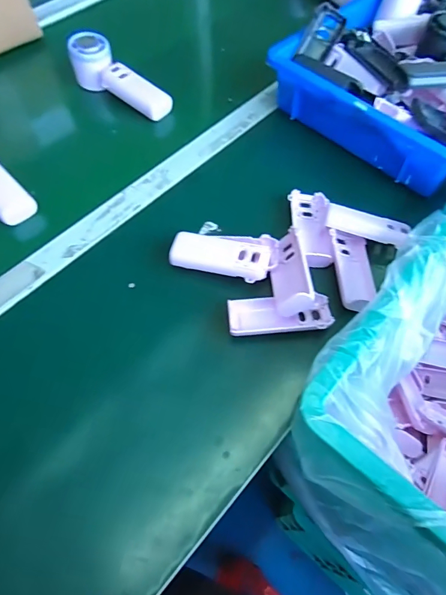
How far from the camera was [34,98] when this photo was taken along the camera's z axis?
74.1 cm

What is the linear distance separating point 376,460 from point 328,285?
0.20m

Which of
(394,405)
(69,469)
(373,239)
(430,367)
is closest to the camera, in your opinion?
(373,239)

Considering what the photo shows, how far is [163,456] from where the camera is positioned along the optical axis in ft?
3.08

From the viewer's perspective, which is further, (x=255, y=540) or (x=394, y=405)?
(x=255, y=540)

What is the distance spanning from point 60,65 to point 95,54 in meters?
0.19

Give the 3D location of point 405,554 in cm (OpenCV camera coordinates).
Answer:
(15.2, 21.4, 31.3)

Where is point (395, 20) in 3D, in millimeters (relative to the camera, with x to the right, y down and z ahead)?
(250, -397, 580)

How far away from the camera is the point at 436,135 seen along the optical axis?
0.46m

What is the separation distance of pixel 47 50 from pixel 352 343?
0.72 meters

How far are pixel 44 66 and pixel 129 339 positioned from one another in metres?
0.53

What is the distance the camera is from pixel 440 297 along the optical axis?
0.37 m

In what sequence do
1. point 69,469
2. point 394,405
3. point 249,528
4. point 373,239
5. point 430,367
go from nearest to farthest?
point 373,239 < point 394,405 < point 430,367 < point 69,469 < point 249,528

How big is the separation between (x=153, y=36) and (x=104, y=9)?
5.24 inches

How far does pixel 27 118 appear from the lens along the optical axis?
2.475 feet

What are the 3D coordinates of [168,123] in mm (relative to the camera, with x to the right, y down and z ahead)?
(-80, -255, 602)

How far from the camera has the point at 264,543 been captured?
94.0 cm

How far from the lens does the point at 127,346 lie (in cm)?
90.6

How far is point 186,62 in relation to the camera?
37.45 inches

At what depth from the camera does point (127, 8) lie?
792 millimetres

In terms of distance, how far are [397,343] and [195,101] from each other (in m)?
0.88

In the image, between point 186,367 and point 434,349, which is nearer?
point 434,349

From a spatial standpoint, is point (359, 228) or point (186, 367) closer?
point (359, 228)
